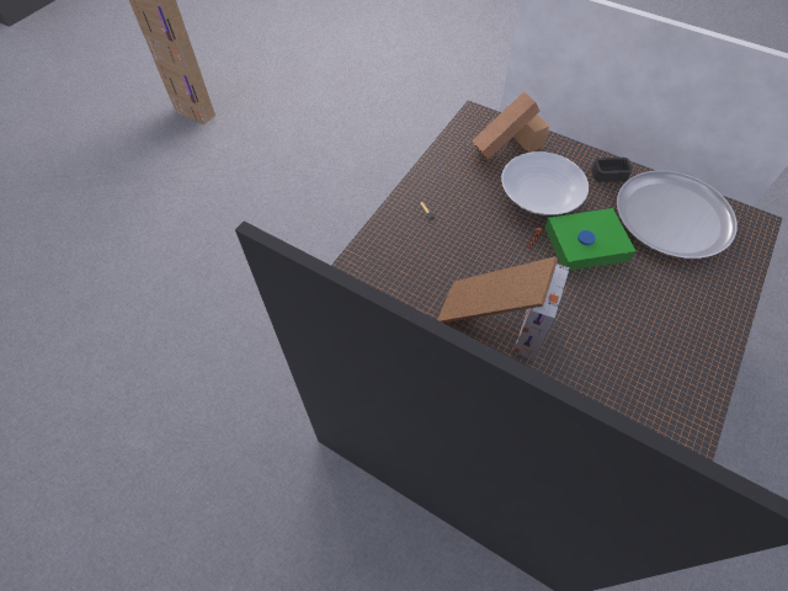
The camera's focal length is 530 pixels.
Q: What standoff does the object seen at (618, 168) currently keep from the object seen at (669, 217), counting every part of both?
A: 9 mm
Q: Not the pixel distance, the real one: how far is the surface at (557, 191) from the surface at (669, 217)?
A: 240 mm
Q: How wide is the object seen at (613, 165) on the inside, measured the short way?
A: 35 mm
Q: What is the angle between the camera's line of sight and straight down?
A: 33 deg
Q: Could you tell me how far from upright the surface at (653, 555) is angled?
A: 0 deg
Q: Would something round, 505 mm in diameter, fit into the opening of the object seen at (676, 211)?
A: No
